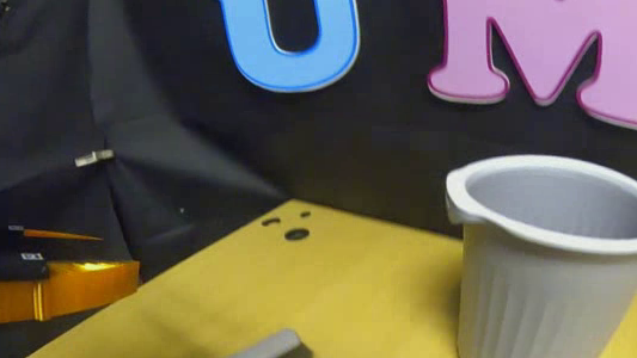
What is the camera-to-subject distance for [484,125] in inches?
20.71

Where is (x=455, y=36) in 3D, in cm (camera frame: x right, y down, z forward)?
(17.9, -23.3, 47.5)

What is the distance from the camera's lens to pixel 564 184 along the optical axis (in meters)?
0.39

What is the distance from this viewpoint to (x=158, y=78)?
97.0cm

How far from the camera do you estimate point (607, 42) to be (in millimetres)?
340

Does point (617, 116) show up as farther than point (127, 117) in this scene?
No

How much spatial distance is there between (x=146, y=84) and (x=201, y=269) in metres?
0.58

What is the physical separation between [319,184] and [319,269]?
0.23 metres

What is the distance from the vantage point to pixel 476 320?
340mm

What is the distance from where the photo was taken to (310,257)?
733mm

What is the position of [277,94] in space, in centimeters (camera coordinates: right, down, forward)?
(-8.5, -19.5, 75.6)

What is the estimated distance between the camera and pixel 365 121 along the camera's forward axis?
665mm

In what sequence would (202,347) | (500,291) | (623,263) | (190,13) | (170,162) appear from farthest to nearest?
1. (170,162)
2. (190,13)
3. (202,347)
4. (500,291)
5. (623,263)

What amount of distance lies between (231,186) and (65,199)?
0.48 meters

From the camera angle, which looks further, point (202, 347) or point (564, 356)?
point (202, 347)

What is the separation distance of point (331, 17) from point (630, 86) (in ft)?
1.50

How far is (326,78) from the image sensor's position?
2.144ft

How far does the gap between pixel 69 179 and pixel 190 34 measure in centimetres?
53.1

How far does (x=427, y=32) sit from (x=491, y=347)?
1.572ft

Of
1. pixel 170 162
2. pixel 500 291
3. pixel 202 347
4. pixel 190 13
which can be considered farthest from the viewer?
pixel 170 162

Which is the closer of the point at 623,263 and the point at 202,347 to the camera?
the point at 623,263

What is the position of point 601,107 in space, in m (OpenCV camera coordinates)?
(0.350, -0.123, 0.385)

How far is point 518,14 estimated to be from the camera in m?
0.40
